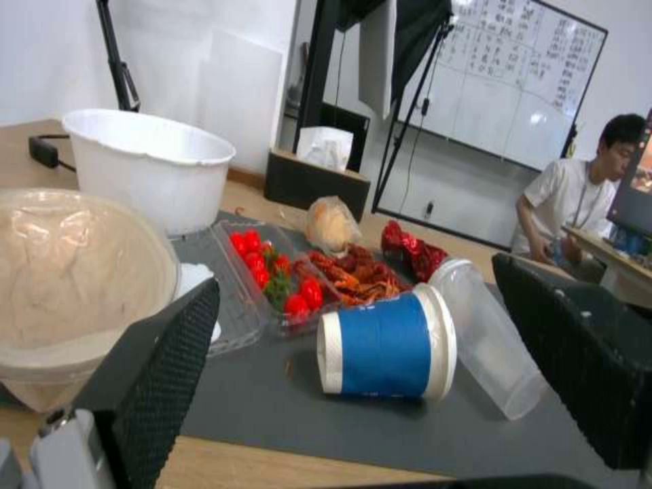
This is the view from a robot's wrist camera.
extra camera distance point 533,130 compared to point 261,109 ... 1.88 m
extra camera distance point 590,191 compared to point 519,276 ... 1.70 m
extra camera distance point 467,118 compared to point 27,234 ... 2.23 m
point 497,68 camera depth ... 2.41 m
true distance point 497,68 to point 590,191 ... 1.00 m
